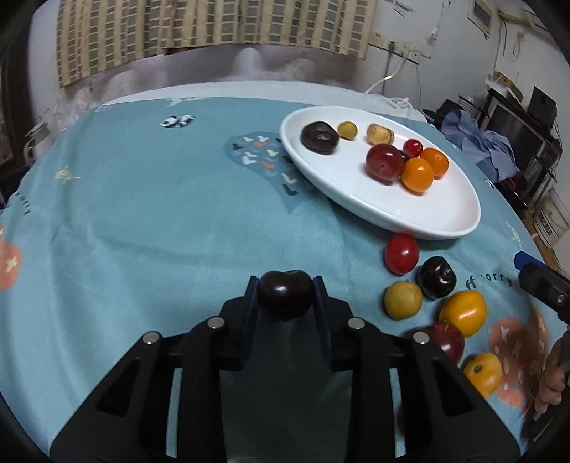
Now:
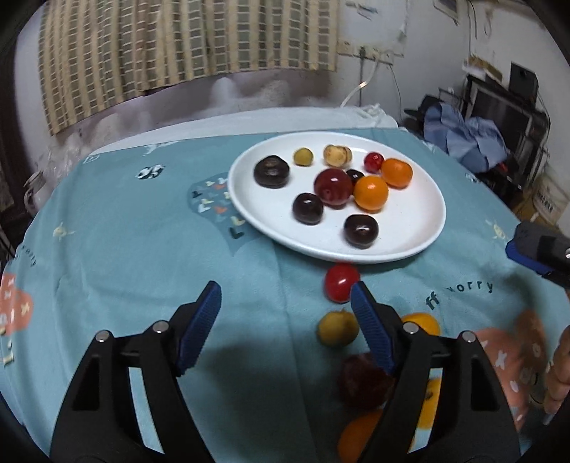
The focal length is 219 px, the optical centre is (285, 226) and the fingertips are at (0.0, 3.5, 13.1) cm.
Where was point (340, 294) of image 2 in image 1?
[403, 265]
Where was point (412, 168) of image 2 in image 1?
[448, 161]
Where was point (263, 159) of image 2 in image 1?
[311, 123]
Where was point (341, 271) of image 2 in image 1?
[404, 242]
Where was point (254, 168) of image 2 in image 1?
[302, 130]
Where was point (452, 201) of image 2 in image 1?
[481, 198]
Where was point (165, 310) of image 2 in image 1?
[202, 271]
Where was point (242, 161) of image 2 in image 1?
[291, 120]
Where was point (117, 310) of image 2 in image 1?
[134, 267]
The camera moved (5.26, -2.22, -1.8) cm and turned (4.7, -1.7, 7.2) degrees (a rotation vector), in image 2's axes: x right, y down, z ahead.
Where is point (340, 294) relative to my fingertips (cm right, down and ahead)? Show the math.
Match in image 1: (403, 265)
Lens distortion: too large to triangulate
Depth ≈ 15.3 cm
Right of the camera ≈ 4.1 cm
Down from the camera ≈ 5.1 cm
Offset = (right, down, depth) - fingertips = (4.1, 5.1, 15.3) - (0.0, 3.5, 13.1) = (4.1, 1.6, 2.2) cm
Is that point where the fingertips would close? no
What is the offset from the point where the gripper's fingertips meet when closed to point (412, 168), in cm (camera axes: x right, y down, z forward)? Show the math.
Match in image 1: (448, 161)
Lens distortion: too large to triangulate
Depth ≈ 27.1 cm
Right of the camera ≈ 18.4 cm
Down from the camera ≈ -8.4 cm
Offset = (right, down, depth) - fingertips = (18.4, -8.4, 27.1) - (0.0, 3.5, 13.1) = (18.4, -11.9, 14.0) cm
Is that point where the fingertips would close? no
